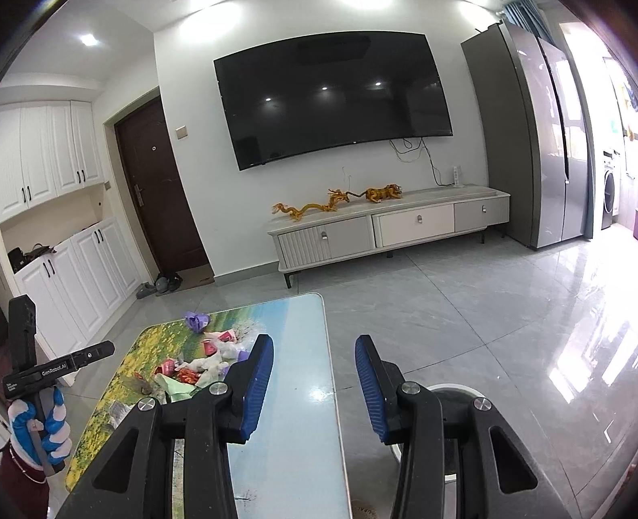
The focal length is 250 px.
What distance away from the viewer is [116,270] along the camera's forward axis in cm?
188.7

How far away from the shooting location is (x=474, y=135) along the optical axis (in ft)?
5.147

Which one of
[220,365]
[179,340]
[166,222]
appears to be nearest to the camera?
[220,365]

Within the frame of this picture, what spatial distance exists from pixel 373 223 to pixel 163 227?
85.86 inches

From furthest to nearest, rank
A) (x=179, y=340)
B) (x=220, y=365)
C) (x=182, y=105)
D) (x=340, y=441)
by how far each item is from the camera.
1. (x=182, y=105)
2. (x=179, y=340)
3. (x=220, y=365)
4. (x=340, y=441)

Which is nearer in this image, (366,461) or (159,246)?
(366,461)

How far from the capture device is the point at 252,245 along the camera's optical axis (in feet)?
5.984

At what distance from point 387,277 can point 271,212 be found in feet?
2.987

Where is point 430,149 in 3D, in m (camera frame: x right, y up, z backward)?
(0.836, 0.847, -1.615)

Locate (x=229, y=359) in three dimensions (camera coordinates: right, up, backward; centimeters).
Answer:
(-18.1, -20.0, -44.9)

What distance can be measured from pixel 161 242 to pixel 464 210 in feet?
9.523

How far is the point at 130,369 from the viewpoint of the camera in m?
0.459

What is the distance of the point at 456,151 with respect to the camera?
64.05 inches

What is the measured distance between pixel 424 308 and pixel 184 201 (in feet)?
7.667

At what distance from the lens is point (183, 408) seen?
0.215ft

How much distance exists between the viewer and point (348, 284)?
1.527 m

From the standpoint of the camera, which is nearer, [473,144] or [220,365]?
[220,365]

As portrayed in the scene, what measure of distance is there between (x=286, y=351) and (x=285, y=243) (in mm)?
1113

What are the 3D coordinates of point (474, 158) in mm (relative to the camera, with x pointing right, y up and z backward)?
(1283, 868, -1649)

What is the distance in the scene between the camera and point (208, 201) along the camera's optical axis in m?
1.664

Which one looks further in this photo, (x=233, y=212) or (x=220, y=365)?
(x=233, y=212)

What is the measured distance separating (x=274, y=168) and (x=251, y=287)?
34.34 inches

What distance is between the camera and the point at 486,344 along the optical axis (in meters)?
0.836
